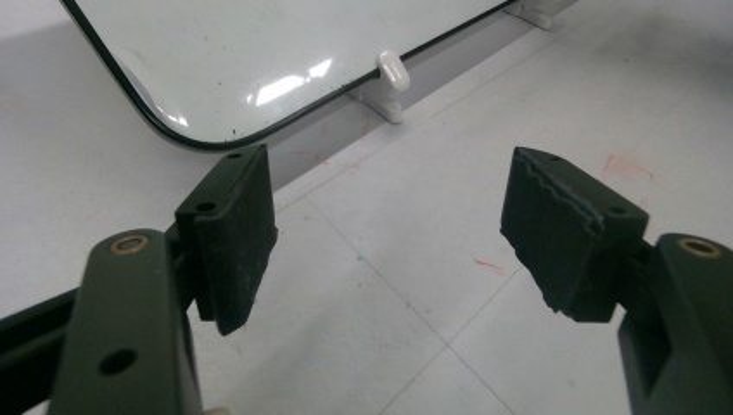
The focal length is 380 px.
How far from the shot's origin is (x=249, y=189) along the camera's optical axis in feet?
0.30

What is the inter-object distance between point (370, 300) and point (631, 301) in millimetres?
96

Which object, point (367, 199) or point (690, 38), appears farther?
point (690, 38)

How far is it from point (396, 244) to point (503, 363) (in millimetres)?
64

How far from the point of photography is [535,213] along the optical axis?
0.10 metres

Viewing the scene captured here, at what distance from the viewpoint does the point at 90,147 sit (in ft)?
0.63

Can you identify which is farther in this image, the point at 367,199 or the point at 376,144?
the point at 376,144

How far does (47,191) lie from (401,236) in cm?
16.6

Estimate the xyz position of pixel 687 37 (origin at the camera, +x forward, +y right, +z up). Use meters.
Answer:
(0.300, 0.260, 0.137)

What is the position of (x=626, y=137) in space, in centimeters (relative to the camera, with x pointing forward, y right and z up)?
(22.4, 15.8, 4.2)

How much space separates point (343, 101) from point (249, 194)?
0.475ft

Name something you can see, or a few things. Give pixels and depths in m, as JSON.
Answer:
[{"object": "white clip", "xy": [393, 73], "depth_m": 0.190}]

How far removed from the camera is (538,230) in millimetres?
93

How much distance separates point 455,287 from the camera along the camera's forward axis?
0.520ft

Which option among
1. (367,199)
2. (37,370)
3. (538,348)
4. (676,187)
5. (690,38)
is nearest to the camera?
(37,370)

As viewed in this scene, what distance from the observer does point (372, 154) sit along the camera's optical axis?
200 millimetres

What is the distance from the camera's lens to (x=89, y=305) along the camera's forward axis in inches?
2.39

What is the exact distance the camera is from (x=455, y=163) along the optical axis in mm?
201
